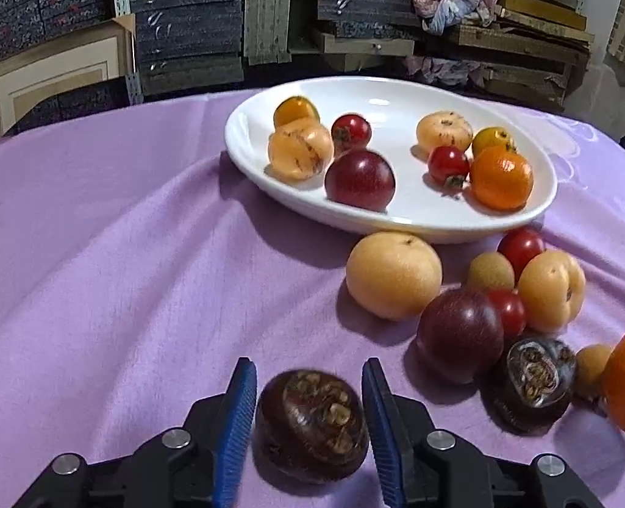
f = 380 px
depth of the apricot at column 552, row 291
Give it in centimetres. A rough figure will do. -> 16 centimetres
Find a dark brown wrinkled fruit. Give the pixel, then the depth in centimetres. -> column 310, row 427, 10 centimetres
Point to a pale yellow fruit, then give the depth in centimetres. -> column 392, row 276, 16 centimetres
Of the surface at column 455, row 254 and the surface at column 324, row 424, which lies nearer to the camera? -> The surface at column 324, row 424
